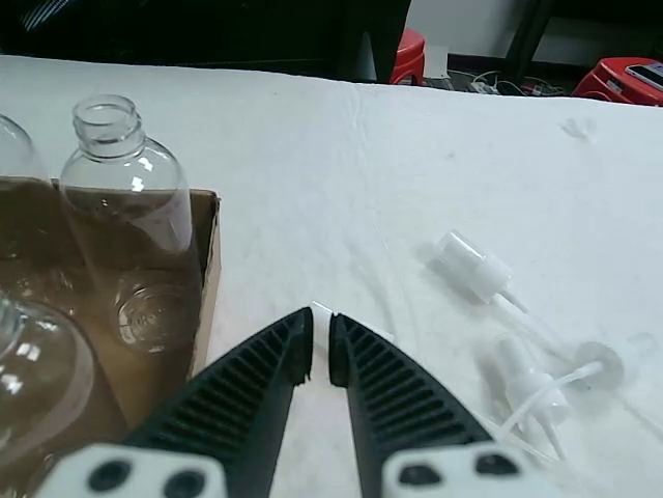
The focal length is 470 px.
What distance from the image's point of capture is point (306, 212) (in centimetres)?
28.8

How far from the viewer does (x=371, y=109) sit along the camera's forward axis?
37.8 centimetres

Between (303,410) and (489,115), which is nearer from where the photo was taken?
(303,410)

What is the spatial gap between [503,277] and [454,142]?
0.502ft

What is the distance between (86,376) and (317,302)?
0.14m

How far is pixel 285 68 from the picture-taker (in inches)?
22.83

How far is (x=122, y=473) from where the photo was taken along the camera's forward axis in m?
0.07

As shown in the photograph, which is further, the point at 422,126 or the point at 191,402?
the point at 422,126

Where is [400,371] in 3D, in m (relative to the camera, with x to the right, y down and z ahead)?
(0.014, 0.028, 0.106)

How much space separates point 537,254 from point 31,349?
0.864 feet

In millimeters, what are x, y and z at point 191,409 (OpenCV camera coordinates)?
(-29, 31, 92)

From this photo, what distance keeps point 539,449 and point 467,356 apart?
0.05m

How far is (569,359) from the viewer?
0.776 ft

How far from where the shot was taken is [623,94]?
4.054 ft

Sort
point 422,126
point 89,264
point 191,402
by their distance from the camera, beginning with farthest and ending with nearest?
point 422,126 → point 89,264 → point 191,402

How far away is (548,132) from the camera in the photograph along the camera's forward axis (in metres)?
0.39

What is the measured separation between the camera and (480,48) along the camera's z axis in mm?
1913

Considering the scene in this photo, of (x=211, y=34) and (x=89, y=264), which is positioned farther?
(x=211, y=34)

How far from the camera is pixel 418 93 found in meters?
0.40

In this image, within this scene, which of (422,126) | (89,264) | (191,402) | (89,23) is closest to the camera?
(191,402)

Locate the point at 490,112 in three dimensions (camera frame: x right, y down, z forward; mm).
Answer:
(127, -116, 398)

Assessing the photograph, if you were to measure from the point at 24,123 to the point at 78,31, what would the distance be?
0.832 ft

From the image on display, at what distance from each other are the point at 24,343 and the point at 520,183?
313mm
